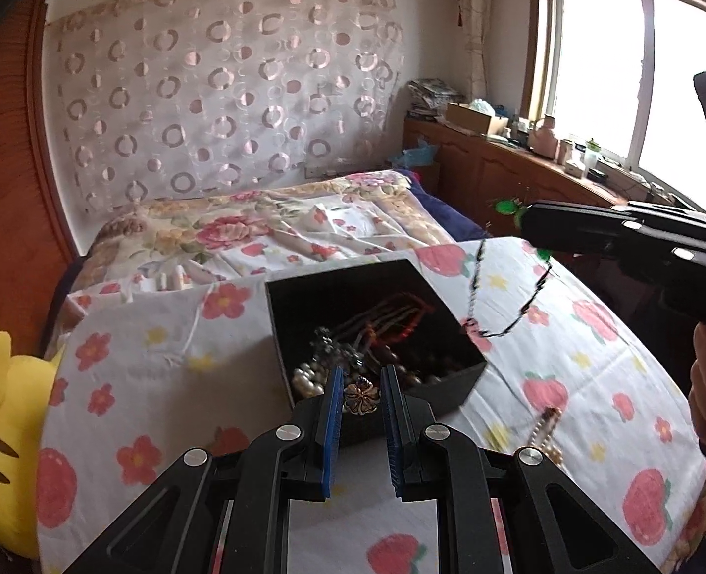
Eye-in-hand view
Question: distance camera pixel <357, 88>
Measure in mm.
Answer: Looks like 1707 millimetres.

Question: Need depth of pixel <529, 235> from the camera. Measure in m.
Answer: Roughly 0.109 metres.

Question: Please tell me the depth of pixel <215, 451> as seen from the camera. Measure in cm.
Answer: Depth: 17.8 centimetres.

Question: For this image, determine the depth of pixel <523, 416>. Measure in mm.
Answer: The depth is 204 millimetres.

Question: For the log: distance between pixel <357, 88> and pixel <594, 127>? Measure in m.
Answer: Close to 1.514 metres.

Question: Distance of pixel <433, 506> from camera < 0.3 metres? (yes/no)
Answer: yes

